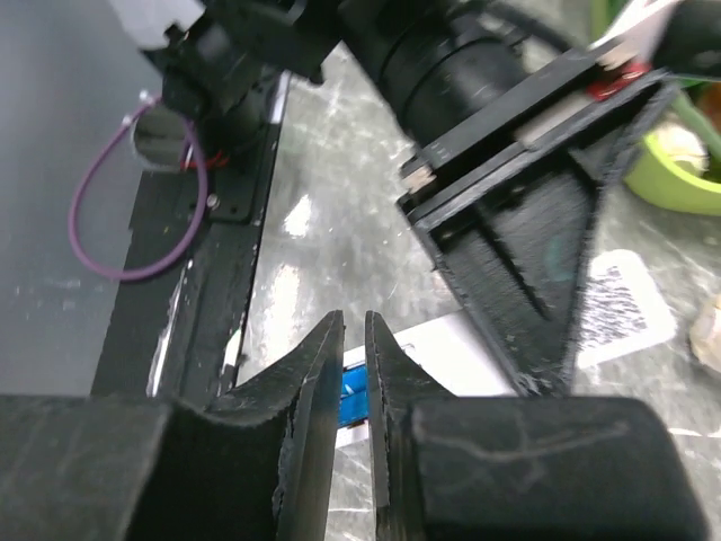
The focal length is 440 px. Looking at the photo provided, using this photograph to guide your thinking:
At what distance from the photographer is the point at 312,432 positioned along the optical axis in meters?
0.085

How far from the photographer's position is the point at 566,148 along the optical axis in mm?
153

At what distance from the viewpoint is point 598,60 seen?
0.149 metres

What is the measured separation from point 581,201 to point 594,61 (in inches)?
1.85

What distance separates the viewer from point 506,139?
0.525ft

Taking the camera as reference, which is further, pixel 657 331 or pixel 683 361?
pixel 683 361

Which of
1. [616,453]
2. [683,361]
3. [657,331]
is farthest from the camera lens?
[683,361]

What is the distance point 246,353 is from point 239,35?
0.834 feet

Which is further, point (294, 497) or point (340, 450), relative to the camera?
point (340, 450)

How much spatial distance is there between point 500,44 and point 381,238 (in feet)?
0.842

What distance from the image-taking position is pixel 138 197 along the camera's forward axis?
430mm

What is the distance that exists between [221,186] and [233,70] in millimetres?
127

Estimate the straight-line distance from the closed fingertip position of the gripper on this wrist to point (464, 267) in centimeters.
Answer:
4.7

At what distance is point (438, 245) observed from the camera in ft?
0.540

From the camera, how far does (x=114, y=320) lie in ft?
1.285

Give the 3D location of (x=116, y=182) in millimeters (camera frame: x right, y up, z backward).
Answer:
(-250, 85, -436)

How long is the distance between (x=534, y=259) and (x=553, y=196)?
24mm

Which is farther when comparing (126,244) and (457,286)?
(126,244)

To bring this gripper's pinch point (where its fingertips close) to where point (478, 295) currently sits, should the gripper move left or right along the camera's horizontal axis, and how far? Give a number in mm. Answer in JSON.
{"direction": "right", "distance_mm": 45}

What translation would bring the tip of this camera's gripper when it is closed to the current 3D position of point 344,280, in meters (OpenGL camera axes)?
(-0.017, 0.007, -0.261)

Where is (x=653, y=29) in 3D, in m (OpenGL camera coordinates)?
(0.103, 0.086, -0.159)

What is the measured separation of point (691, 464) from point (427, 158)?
37.5 cm

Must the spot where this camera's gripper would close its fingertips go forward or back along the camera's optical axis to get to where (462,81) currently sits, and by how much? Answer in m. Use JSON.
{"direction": "forward", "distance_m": 0.024}

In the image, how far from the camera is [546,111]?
0.515 ft

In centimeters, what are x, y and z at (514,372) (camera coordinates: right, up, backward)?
(5.1, -3.7, -15.5)

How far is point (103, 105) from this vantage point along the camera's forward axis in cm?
46.7

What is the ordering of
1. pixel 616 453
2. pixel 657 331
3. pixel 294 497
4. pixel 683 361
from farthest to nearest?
pixel 683 361, pixel 657 331, pixel 294 497, pixel 616 453
